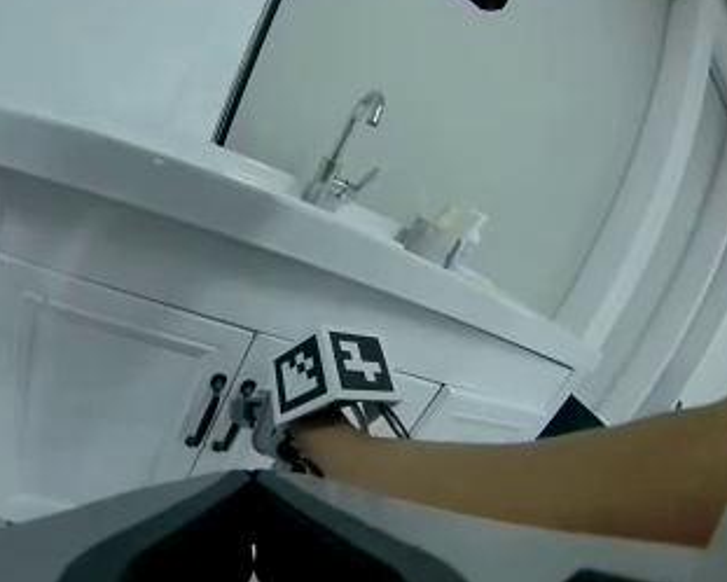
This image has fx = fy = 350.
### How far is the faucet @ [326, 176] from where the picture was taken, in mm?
Maybe 753 mm.

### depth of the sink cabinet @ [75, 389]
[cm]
I'd say 30.4 cm.

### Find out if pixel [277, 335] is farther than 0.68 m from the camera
No

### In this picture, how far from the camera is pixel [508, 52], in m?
Close to 1.035 m.

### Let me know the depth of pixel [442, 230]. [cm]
It's 89.6 cm away.

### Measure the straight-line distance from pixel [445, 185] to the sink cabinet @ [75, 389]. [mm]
approx 1089 mm

